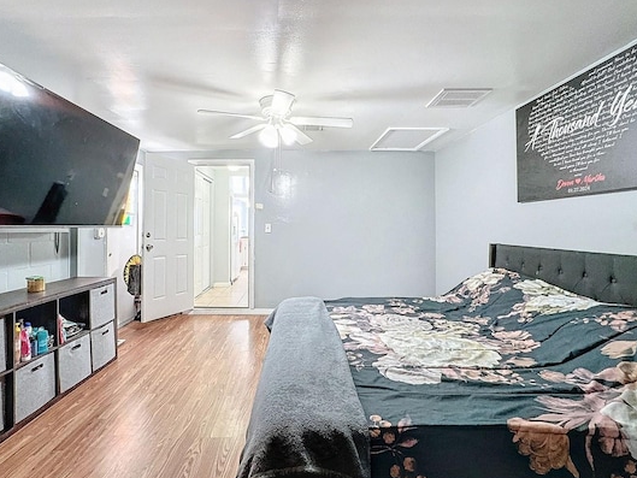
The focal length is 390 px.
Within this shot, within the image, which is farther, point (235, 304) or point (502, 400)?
point (235, 304)

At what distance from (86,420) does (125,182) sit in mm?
1933

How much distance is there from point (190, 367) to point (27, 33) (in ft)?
8.40

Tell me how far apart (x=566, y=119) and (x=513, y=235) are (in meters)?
1.06

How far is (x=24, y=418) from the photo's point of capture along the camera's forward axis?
2.22 metres

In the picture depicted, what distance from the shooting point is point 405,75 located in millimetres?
2620

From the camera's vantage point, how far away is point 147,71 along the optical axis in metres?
2.48

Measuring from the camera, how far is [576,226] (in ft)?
8.86

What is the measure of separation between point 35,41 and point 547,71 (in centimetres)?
312

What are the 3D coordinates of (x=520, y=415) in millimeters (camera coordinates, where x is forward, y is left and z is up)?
(1307, -638, -561)

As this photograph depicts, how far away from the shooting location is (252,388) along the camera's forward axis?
2.85 m

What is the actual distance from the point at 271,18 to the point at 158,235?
3.34 meters

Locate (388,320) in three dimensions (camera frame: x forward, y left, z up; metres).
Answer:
(2.50, -0.43, -0.51)

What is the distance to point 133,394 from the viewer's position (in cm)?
271

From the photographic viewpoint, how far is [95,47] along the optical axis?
84.1 inches

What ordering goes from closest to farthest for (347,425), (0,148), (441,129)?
1. (347,425)
2. (0,148)
3. (441,129)

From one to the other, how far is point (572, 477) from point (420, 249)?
4078 millimetres

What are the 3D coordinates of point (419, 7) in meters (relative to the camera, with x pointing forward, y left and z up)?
(1.82, -0.47, 1.08)

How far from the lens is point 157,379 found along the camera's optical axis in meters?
2.97

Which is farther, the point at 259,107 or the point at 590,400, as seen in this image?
the point at 259,107

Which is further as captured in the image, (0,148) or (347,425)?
(0,148)

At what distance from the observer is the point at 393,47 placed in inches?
87.0

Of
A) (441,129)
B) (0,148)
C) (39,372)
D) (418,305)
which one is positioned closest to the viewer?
(0,148)
